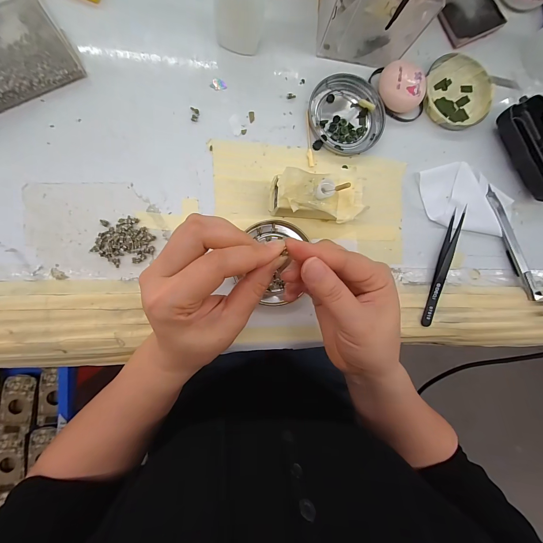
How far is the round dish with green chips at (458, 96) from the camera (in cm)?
29.0
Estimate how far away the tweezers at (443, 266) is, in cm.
28.0
